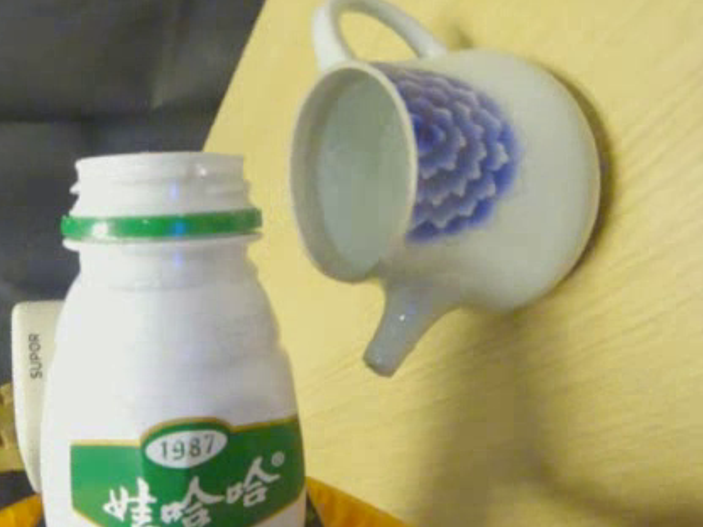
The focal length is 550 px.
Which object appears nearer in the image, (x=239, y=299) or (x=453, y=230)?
(x=239, y=299)

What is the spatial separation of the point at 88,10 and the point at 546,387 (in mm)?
682

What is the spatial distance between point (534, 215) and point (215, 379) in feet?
0.358

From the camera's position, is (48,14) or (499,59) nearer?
(499,59)

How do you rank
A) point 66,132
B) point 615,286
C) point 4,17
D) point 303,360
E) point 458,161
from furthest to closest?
point 66,132 > point 4,17 > point 303,360 > point 615,286 > point 458,161

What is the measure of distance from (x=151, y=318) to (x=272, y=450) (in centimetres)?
3.7

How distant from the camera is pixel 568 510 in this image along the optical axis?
0.167m

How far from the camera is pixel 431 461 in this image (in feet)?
0.792

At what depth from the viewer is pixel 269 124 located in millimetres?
434

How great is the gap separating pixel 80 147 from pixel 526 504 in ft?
2.265

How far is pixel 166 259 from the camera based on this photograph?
0.089 m

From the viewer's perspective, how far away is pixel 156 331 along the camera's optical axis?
0.089 metres

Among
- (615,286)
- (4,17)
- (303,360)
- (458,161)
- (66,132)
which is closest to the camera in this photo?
(458,161)

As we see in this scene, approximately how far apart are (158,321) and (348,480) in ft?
0.816

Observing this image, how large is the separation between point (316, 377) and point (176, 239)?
0.856 ft

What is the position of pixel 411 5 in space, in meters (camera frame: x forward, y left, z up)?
(0.262, -0.042, 0.152)

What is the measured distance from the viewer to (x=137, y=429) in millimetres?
84

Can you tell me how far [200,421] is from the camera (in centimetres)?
8.7

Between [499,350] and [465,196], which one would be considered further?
[499,350]

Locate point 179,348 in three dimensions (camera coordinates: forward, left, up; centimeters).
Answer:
(8.9, 2.9, -1.7)

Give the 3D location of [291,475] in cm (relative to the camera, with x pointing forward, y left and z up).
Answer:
(10.3, 1.0, -4.9)

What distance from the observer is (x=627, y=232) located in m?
0.163

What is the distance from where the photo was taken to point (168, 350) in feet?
0.290
